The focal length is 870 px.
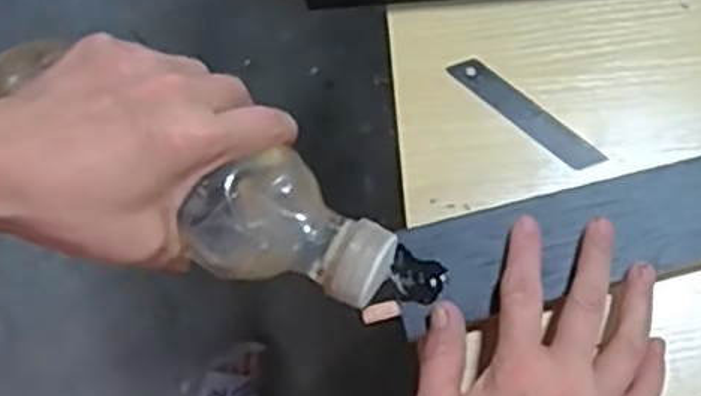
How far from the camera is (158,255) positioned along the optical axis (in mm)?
405

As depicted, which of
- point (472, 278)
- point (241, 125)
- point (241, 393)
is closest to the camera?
point (241, 125)

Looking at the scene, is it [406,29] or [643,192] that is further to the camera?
[406,29]

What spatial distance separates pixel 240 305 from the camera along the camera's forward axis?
1.370 meters

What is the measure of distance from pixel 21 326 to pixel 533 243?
111.0 centimetres

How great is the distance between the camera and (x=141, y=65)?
0.392 metres

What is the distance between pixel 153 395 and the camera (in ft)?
4.370

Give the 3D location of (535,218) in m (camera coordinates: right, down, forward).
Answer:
(0.096, 0.011, 0.443)

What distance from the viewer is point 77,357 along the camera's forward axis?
136.0 centimetres

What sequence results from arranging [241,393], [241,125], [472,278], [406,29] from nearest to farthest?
[241,125]
[472,278]
[406,29]
[241,393]

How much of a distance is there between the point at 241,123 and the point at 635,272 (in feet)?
0.672

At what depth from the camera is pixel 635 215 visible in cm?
44.0

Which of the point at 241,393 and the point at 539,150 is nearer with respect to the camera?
the point at 539,150

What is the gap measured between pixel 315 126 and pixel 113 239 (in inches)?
41.14

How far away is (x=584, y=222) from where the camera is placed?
0.440m

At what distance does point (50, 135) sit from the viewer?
0.373m

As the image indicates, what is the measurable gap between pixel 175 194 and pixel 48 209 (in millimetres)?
52

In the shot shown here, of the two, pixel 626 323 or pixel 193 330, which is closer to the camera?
pixel 626 323

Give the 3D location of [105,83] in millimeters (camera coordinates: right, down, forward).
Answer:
(-102, -49, 384)

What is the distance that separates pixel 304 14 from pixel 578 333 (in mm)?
1146

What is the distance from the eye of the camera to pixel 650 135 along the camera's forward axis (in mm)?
470

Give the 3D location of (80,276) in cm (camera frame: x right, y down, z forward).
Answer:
(-40.2, 11.6, 140.1)

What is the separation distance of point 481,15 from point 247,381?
0.888m
